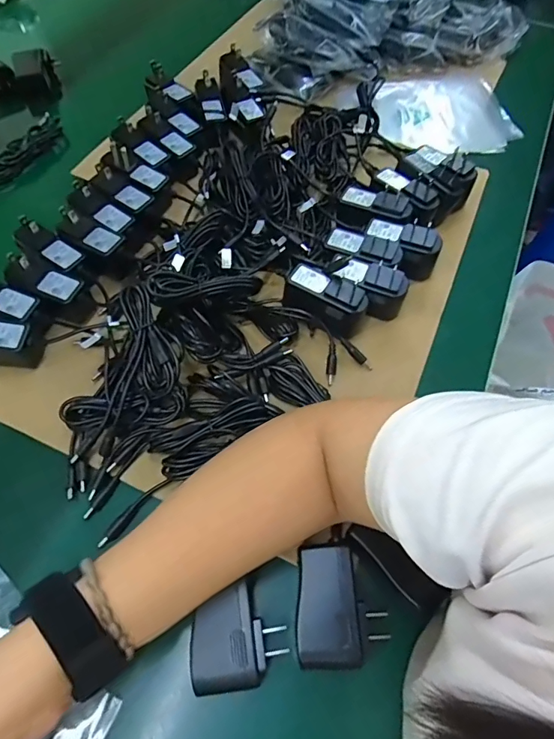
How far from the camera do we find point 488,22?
0.631 m

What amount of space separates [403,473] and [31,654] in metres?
0.192

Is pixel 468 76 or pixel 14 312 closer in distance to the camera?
pixel 14 312

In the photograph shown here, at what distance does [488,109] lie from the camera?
0.599m

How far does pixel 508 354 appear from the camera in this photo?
0.955m

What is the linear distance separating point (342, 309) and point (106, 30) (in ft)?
2.207

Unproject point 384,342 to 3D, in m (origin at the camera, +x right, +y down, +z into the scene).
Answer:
(0.100, -0.025, 0.421)

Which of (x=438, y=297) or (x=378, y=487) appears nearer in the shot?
(x=378, y=487)

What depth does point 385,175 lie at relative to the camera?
18.52 inches

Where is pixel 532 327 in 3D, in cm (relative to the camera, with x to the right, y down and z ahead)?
(51.0, -8.3, 90.1)

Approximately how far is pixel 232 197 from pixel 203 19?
441 millimetres

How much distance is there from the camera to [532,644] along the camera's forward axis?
16.0 centimetres

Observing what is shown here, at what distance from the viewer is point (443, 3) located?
61.6cm

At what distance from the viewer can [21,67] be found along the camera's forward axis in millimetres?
604

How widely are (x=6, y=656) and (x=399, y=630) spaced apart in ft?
0.732

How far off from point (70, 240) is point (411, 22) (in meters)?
0.546

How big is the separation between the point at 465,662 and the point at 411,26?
0.732 meters

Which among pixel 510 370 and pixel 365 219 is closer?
pixel 365 219

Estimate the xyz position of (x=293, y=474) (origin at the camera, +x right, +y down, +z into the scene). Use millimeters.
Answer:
(11, 68, 297)

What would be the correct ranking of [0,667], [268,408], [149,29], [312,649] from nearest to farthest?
[0,667] → [312,649] → [268,408] → [149,29]

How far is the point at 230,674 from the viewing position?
0.278m

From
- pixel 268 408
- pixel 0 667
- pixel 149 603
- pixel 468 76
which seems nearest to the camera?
pixel 0 667

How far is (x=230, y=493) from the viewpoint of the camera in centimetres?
29.2
